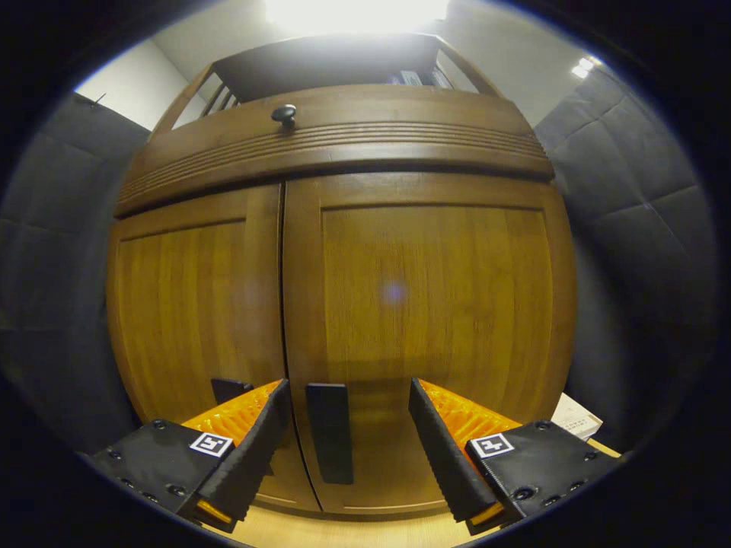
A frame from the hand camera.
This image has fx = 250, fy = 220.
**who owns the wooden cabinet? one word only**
Unknown

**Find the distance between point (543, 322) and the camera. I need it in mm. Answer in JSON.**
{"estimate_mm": 172}

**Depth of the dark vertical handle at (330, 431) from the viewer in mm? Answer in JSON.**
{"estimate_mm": 155}

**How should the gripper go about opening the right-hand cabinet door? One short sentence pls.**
Grip the dark pull near the door's inner edge and draw it outward slowly, letting the door swing on its hinge.

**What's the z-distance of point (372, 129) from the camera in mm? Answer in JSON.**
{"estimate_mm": 187}

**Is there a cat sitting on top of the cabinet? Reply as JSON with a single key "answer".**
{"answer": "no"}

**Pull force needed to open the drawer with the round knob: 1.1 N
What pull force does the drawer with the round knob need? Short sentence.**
The drawer needs a pull force of 1.1 N.

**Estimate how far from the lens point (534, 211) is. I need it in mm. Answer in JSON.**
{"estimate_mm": 180}

